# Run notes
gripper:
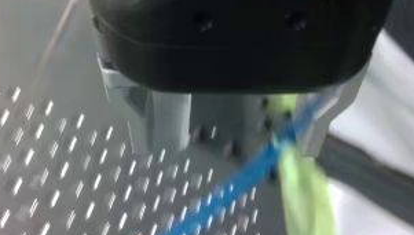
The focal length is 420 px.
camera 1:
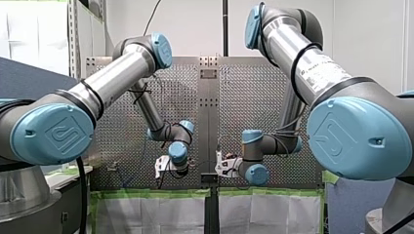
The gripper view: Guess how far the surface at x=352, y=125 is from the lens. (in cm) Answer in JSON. {"value_cm": 48.6}
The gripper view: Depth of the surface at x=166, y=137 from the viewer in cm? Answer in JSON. {"value_cm": 29.8}
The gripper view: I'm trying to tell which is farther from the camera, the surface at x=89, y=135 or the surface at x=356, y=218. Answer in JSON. {"value": "surface at x=356, y=218"}
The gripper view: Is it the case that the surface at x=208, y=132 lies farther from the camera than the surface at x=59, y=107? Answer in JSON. {"value": true}
